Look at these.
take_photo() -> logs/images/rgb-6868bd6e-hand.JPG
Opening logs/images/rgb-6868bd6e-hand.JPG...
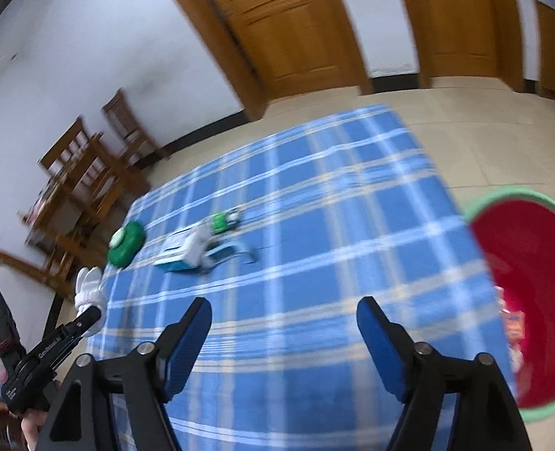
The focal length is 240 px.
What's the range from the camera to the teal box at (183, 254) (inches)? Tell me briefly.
Estimated at 9.2 inches.
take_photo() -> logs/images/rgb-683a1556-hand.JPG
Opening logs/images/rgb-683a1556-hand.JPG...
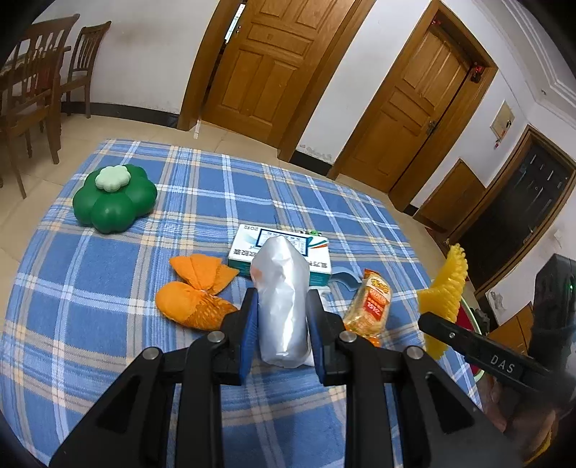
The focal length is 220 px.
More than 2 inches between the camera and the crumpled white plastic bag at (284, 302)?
Yes.
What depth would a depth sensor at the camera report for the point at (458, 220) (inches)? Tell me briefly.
The depth is 86.1 inches.
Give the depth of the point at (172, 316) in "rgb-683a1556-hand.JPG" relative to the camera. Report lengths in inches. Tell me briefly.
It's roughly 5.1 inches from the lens.
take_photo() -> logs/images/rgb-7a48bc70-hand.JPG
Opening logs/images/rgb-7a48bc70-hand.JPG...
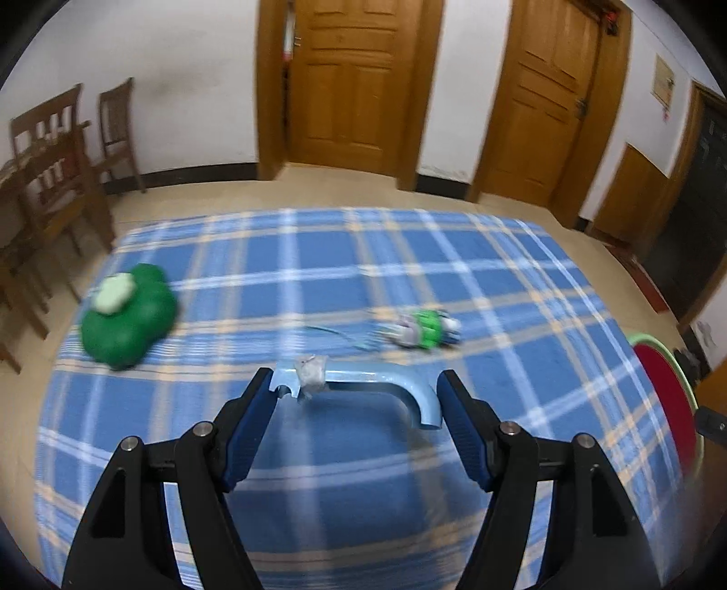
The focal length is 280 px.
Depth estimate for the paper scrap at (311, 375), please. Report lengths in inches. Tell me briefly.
4.2 inches.
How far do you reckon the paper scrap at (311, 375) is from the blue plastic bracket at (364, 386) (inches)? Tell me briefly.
My estimate is 0.8 inches.
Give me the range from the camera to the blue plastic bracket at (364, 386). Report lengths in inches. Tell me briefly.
Roughly 4.3 inches from the viewpoint.
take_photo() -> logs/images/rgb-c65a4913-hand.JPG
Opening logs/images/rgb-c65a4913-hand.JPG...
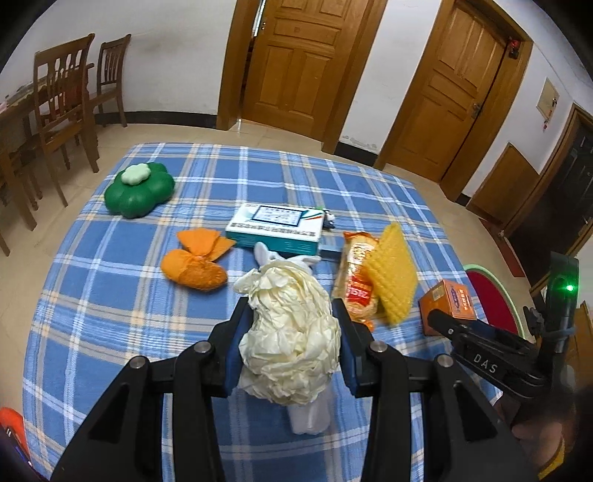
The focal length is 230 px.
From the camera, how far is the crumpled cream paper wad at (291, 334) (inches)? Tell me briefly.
Close to 3.4 inches.
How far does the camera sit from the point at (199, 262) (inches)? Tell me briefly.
The depth is 7.0 inches.
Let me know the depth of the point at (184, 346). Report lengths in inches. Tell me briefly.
5.9 inches.
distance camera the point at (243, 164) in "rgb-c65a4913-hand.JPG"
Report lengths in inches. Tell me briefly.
Roughly 12.9 inches.
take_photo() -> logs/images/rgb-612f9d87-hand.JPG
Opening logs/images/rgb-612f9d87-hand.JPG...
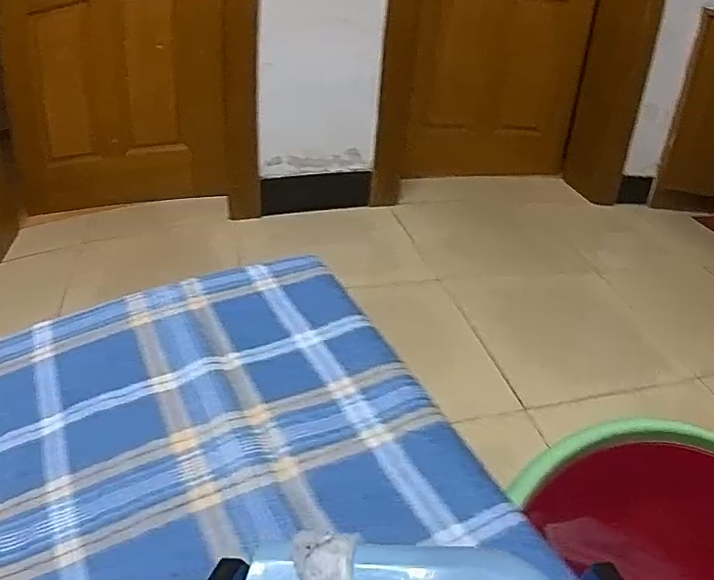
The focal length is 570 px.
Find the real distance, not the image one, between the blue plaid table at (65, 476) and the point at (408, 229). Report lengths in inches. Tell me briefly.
Around 60.7 inches, point to point.
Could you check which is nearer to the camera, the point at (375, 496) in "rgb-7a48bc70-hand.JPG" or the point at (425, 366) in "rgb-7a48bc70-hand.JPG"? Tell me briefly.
It's the point at (375, 496) in "rgb-7a48bc70-hand.JPG".
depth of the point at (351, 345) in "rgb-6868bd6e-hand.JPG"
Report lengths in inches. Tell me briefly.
About 6.0 inches.
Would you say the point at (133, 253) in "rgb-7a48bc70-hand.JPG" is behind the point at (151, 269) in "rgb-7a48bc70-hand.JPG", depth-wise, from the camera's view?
Yes.
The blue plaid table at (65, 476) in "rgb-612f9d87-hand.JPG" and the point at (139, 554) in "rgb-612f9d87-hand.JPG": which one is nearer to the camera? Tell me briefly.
Going with the point at (139, 554) in "rgb-612f9d87-hand.JPG".
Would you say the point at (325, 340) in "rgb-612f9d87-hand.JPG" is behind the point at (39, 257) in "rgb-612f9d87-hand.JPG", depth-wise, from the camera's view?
No.
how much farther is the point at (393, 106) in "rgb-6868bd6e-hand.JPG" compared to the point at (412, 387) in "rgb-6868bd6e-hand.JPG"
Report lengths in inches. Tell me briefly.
46.7 inches farther.
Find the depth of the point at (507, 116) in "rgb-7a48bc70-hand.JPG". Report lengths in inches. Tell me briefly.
It's roughly 53.5 inches from the lens.
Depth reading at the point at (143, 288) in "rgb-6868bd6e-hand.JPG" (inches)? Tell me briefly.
11.7 inches or so.
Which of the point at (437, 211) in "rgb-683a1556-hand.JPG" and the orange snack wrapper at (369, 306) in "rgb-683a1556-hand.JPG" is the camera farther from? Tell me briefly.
The point at (437, 211) in "rgb-683a1556-hand.JPG", by depth.
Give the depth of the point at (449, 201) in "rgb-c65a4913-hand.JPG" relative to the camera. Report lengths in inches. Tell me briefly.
About 71.5 inches.
